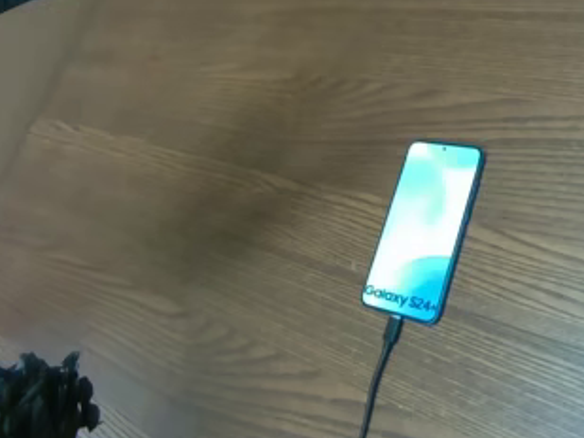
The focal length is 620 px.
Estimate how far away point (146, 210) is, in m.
0.729
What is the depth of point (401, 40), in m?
0.646
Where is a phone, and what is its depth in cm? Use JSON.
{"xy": [409, 278], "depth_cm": 52.5}
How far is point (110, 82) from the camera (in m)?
0.875
